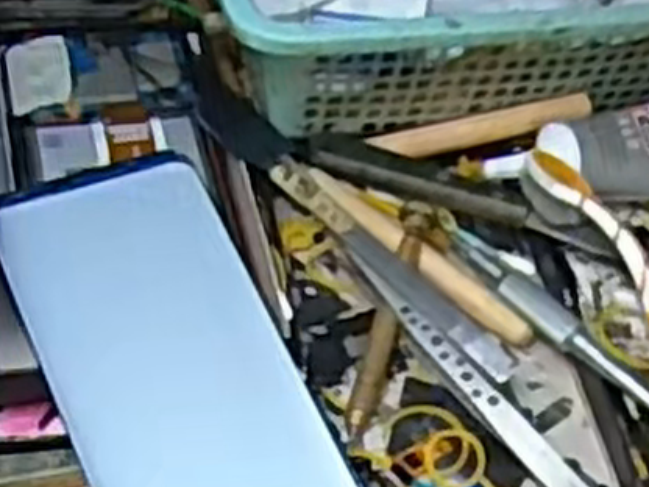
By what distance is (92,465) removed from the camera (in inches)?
13.80

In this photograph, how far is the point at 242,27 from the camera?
42.7 cm

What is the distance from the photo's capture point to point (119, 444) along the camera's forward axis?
0.36m

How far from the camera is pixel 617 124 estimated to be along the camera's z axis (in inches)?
18.18

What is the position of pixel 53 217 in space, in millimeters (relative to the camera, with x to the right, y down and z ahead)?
(-88, -8, 397)

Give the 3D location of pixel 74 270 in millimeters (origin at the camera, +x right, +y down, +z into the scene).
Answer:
(-79, 9, 388)

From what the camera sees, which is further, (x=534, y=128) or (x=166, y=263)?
(x=534, y=128)

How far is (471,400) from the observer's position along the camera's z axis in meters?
0.39

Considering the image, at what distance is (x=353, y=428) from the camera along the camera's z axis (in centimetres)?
39.5

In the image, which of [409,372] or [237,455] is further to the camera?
[409,372]

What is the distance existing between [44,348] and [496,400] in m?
0.14

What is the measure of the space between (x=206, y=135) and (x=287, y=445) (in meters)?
0.13

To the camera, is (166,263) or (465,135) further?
(465,135)

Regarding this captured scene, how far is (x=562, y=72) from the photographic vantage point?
1.554ft

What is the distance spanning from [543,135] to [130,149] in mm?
153

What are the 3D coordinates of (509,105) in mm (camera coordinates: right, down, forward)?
(70, -52, 479)

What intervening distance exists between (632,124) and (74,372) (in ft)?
0.74

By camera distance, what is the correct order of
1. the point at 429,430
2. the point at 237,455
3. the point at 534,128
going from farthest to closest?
the point at 534,128, the point at 429,430, the point at 237,455

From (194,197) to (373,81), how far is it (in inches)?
3.52

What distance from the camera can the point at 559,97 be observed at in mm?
480

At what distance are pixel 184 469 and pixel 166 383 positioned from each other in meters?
0.03

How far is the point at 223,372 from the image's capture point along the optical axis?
0.38m

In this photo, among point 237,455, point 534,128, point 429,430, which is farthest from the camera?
point 534,128
